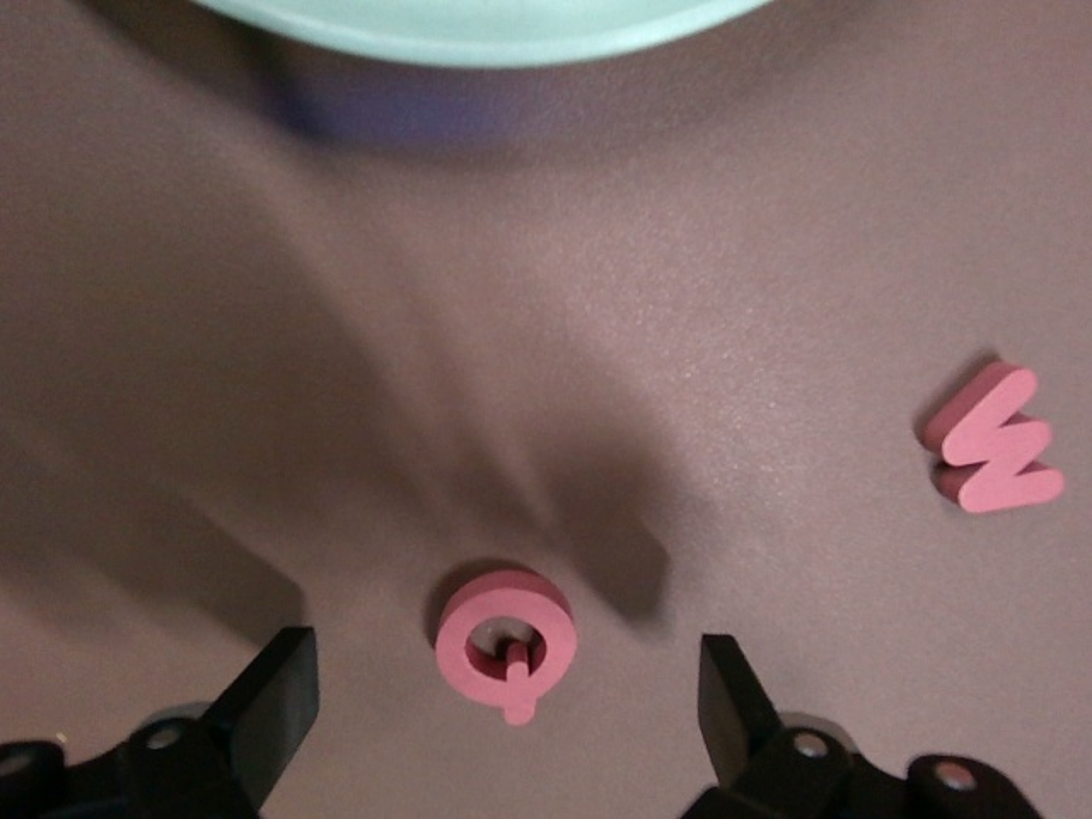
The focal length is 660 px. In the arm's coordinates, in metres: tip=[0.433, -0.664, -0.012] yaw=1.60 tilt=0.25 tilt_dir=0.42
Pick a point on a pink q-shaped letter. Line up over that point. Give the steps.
Pink q-shaped letter: at (507, 640)
Spot straight below the gripper: (509, 666)
Gap right in the image: about 0.000 m
Gap up in the image: about 0.011 m
Image right, in the arm's axes = (cos(yaw), sin(yaw)) = (cos(1.60), sin(1.60)) = (-0.029, 1.000)
Image up, in the arm's axes = (-sin(yaw), cos(yaw)) = (-1.000, -0.029)
Move = gap right * image right + gap up * image up = 0.000 * (-0.029, 1.000) + 0.011 * (-1.000, -0.029) = (-0.011, 0.000) m
Goal = tip + move = (0.433, -0.664) + (-0.011, 0.000) = (0.422, -0.664) m
Distance to move = sqrt((-0.011)^2 + 0.000^2) = 0.011 m
Lined up already (within 0.02 m)? 0.011 < 0.02, so yes
